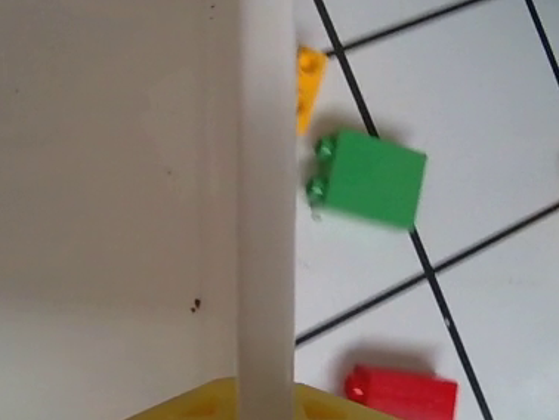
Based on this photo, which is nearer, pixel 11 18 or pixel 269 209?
pixel 269 209

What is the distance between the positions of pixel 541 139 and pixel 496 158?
27mm

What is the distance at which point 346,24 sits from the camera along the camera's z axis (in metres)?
0.24

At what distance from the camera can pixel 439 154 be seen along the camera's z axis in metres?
0.25

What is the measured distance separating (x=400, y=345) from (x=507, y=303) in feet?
0.18

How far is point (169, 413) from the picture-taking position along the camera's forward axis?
7.9 centimetres

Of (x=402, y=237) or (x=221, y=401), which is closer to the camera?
(x=221, y=401)

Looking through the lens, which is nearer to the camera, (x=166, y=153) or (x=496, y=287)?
(x=166, y=153)

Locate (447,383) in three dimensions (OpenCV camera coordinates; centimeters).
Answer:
(6.5, 6.8, 23.3)

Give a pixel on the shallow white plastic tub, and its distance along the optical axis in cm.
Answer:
(0,136), 19.8 cm

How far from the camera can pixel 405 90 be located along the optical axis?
0.819 ft

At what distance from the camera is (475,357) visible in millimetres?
253

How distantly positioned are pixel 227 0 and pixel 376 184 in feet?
0.30

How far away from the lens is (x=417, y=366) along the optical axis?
24.5 centimetres

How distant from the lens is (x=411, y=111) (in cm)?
25.0

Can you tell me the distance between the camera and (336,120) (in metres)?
0.24

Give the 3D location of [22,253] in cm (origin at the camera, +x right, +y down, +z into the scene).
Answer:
(-8.9, 1.5, 19.8)

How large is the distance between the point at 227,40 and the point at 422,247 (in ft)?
0.38
